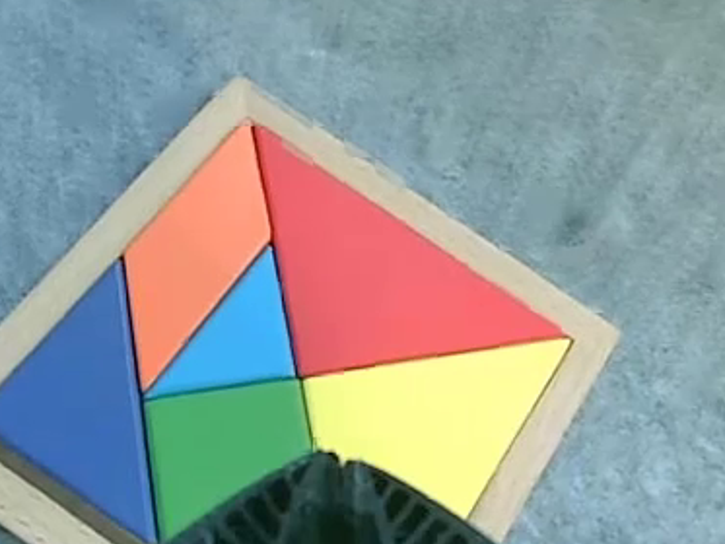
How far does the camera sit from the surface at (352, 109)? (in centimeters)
24.7 cm

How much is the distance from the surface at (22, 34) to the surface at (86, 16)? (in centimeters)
1.7 cm

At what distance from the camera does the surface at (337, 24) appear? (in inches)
10.1 in

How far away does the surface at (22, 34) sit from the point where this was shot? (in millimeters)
238 mm

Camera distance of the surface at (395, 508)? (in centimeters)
11.3 cm

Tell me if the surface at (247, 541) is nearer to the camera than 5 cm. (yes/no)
no

